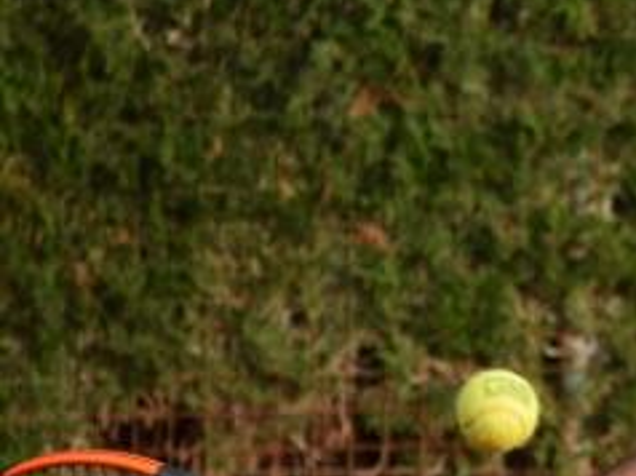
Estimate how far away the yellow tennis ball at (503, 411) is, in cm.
1122.7
